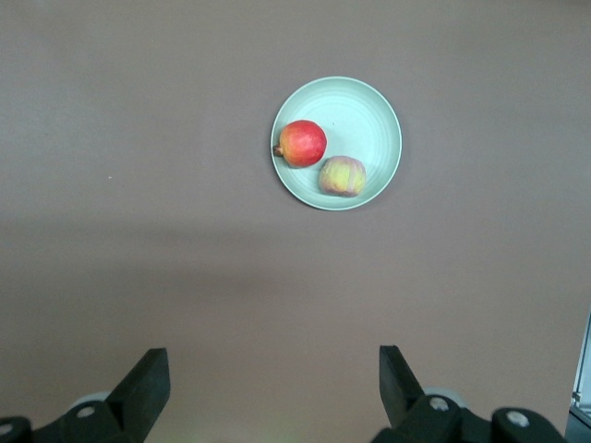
<question>How far in front of the tool tip does the red fruit sit along the gripper's axis, ignoring sideways offset? Roughly is fine.</question>
<answer>42 cm</answer>
<question>Where does the red fruit lie vertically with respect to the gripper's line of approach, according to the wrist camera? Roughly is fine.</question>
<answer>14 cm up</answer>
<question>How big is the sideways gap from the hand to the red fruit, and which way? Roughly is fine.</question>
<answer>2 cm right</answer>
